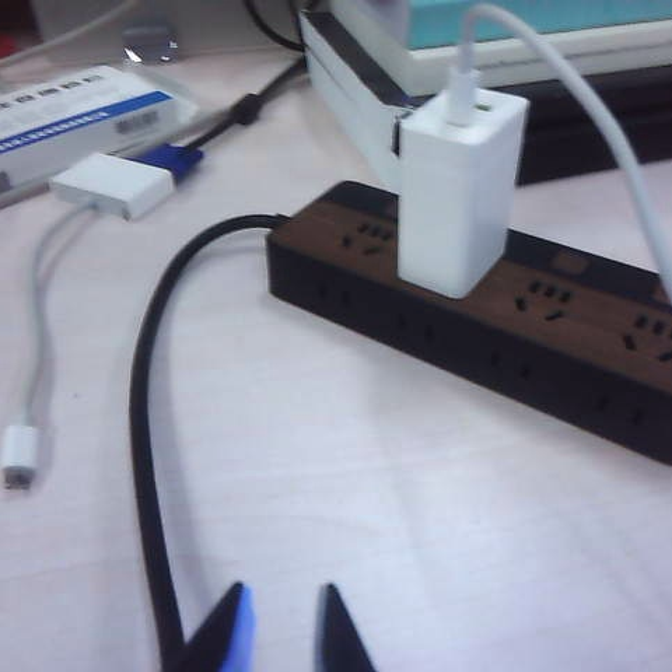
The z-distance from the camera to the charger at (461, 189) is 22.8 centimeters.
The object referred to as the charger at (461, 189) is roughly 8.4 centimeters long.
